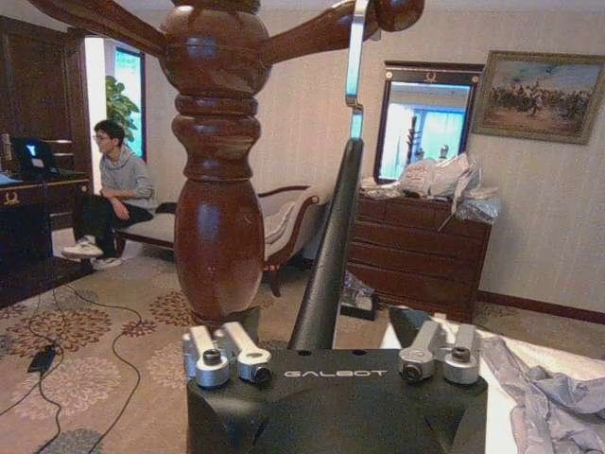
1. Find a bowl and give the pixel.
Not in view.
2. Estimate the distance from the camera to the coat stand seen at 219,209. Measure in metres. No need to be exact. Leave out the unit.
0.3
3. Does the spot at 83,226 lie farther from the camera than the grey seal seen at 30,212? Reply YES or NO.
No grey seal in view.
